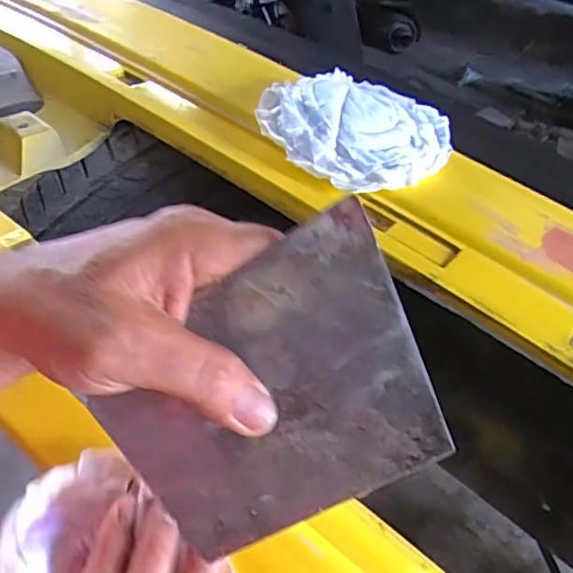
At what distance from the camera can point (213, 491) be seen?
8.83 inches

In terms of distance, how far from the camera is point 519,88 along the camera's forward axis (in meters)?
2.55

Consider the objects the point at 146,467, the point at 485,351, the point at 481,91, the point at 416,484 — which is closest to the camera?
the point at 146,467

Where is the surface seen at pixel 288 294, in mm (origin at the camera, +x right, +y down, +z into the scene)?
(1, 3, 206)

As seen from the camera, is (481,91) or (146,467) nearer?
(146,467)

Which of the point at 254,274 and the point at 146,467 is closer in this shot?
the point at 254,274

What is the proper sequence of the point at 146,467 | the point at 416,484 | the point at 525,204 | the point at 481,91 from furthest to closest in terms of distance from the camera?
1. the point at 481,91
2. the point at 416,484
3. the point at 525,204
4. the point at 146,467

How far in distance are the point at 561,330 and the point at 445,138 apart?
254 mm

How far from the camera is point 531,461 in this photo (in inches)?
21.38

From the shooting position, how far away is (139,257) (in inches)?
7.94

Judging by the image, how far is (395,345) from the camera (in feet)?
0.66

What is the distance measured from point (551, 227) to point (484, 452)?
0.23 m

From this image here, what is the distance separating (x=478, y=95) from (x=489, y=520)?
2.10 metres

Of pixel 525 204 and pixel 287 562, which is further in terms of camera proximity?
pixel 525 204

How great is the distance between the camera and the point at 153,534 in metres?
0.28

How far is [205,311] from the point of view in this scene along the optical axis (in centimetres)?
21.8

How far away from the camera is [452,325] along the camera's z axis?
66.7cm

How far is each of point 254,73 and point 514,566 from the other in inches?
36.61

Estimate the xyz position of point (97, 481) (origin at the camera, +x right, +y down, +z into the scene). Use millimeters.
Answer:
(-104, 107, 304)

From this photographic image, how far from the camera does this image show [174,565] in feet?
0.90

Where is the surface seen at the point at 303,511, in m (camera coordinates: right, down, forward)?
(0.007, 0.087, 0.215)

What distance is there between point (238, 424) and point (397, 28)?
67.07 inches

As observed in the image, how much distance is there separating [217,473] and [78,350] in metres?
0.08
